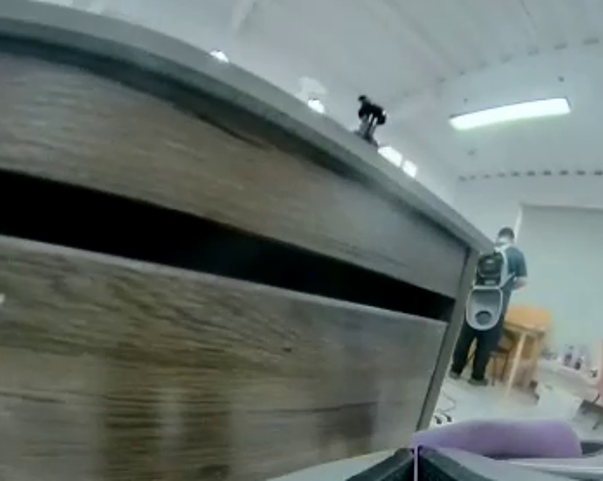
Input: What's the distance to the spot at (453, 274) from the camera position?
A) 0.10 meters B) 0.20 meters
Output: B
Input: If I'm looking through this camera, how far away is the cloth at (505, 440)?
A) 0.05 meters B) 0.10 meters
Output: B
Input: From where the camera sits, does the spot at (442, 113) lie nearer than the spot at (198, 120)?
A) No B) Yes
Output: A
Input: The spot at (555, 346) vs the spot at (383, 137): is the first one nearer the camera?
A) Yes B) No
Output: A
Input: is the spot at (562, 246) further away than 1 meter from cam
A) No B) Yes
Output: B
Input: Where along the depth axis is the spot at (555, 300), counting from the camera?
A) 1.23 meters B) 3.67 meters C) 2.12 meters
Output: C
